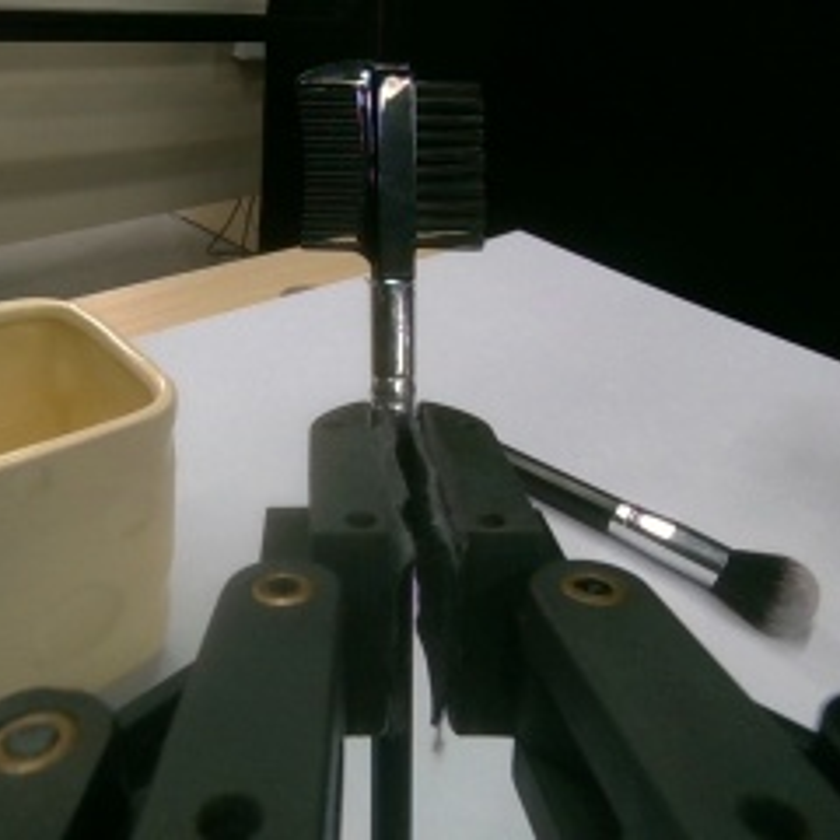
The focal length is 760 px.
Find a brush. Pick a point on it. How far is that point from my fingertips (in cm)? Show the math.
Where the fingertips would meet: pixel (387, 470), depth ≈ 11.4 cm
Brush: pixel (390, 127), depth ≈ 10.2 cm
Forward = object depth - fingertip depth = 10.2 - 11.4 = -1.2 cm
Right of the fingertips ≈ -0.1 cm
Down from the fingertips ≈ -4.7 cm
Total distance = √(forward² + right² + down²) = √((-1.2)² + (-0.1)² + (-4.7)²) = 4.9 cm
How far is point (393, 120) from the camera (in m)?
0.102
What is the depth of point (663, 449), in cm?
43.0
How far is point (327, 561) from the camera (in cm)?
7.8
